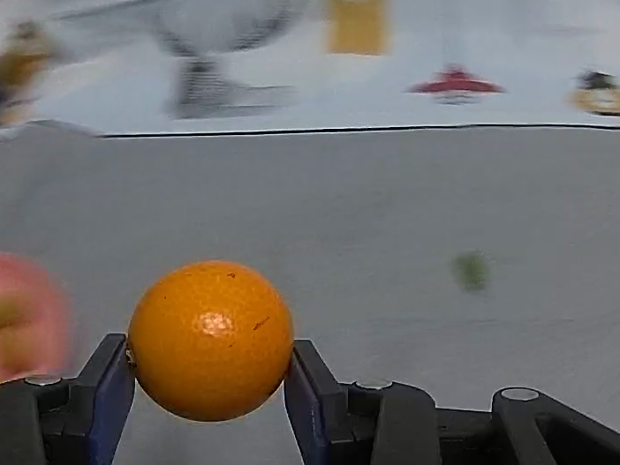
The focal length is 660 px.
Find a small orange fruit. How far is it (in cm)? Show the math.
Location: (208, 333)
Edges: (194, 264), (230, 418)
Apparent span = √((230 - 194)² + (418 - 264)²) = 158 px
Physical span ≈ 3.2 cm
Distance from the camera = focal length · physical span / apparent span = 660 · 3.2 / 158 = 13.4 cm
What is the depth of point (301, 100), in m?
0.612
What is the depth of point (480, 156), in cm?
49.0
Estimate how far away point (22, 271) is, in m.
0.455
